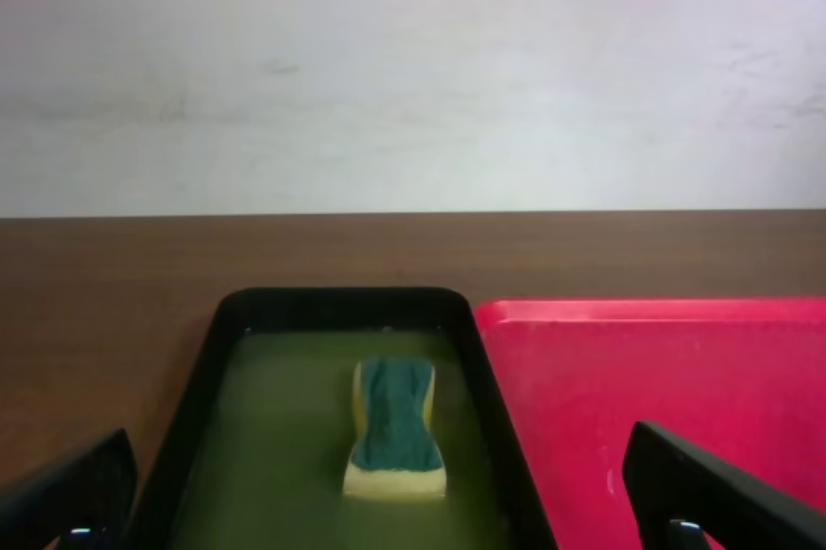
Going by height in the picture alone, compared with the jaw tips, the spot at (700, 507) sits lower.
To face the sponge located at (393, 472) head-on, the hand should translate 0.006 m to the right and 0.136 m down.
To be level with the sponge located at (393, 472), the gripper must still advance 0.118 m.
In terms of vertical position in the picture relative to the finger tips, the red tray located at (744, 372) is further up.
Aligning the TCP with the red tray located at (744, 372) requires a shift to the right.
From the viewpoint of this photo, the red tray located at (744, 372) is 0.378 m away.
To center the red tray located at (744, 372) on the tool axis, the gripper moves 0.277 m to the right and 0.161 m down.
